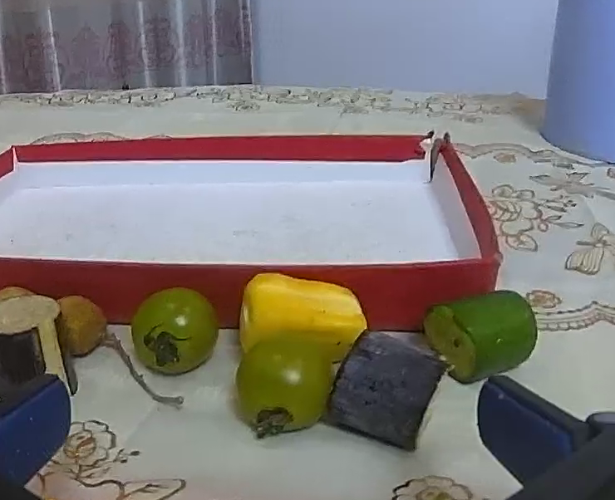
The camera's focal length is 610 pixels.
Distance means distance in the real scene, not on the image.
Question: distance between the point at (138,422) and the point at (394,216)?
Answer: about 21.8 centimeters

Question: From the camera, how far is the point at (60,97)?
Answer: about 76.0 centimeters

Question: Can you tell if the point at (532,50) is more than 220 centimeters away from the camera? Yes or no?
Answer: no

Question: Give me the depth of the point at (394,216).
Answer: about 37.8 centimeters

